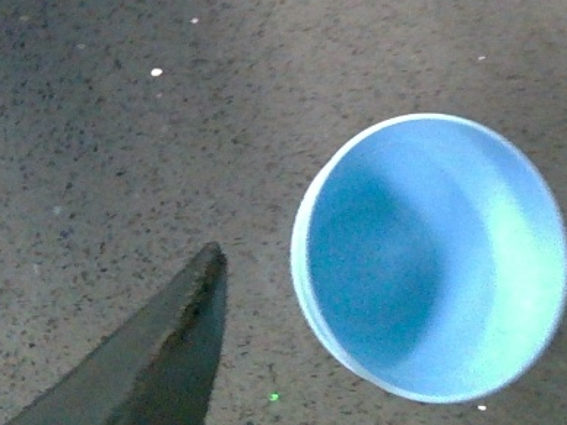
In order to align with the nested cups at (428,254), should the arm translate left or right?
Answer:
The nested cups at (428,254) lies to the gripper's right.
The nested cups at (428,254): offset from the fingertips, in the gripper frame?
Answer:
In the end effector's own frame, reaching the nested cups at (428,254) takes a move of 0.9 in right, 3.7 in down and 4.0 in forward.
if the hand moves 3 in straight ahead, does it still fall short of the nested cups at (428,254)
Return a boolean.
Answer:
True
